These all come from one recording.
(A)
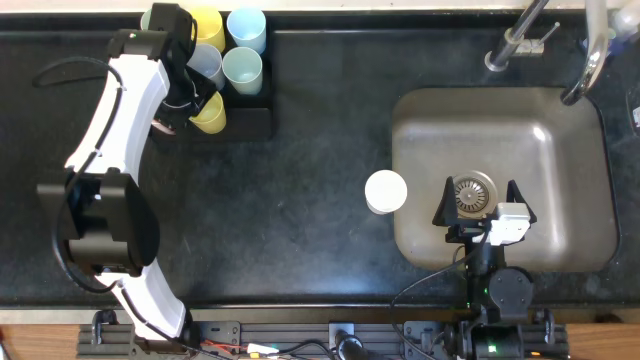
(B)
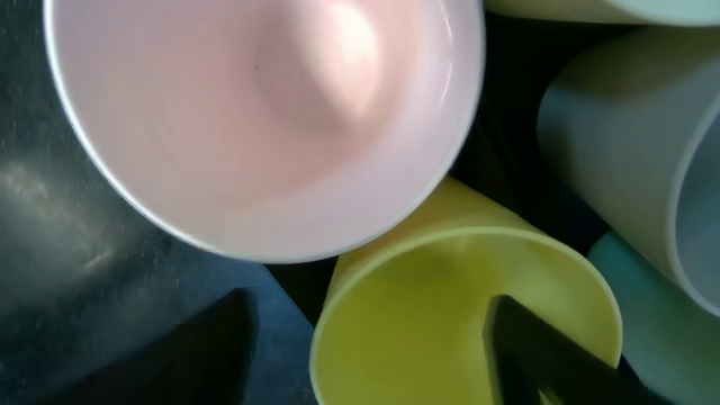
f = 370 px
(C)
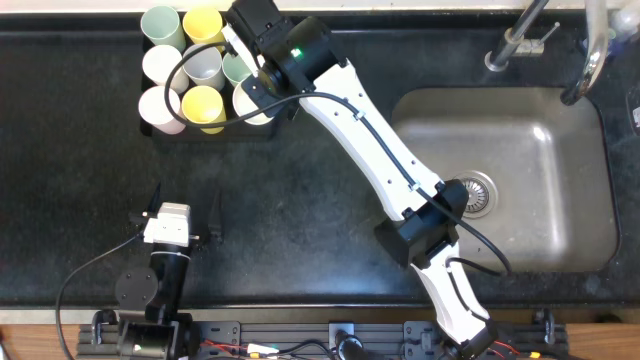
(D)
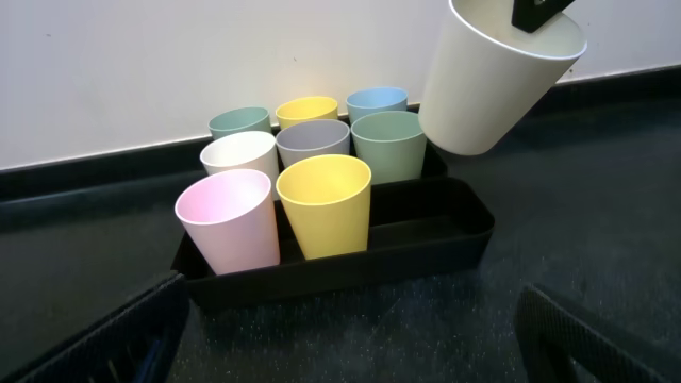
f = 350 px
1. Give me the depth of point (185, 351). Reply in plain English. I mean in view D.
Looks like 0.259 m.
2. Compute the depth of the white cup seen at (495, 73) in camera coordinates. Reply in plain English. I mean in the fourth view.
0.180 m from the camera.
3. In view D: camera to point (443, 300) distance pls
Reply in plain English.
The depth is 0.269 m.
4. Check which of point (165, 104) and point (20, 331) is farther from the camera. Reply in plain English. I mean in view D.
point (165, 104)
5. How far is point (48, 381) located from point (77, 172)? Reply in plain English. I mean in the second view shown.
They're about 0.124 m apart.
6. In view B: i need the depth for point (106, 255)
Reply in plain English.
It's roughly 0.172 m from the lens.
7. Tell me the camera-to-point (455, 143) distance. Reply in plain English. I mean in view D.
It's 0.229 m away.
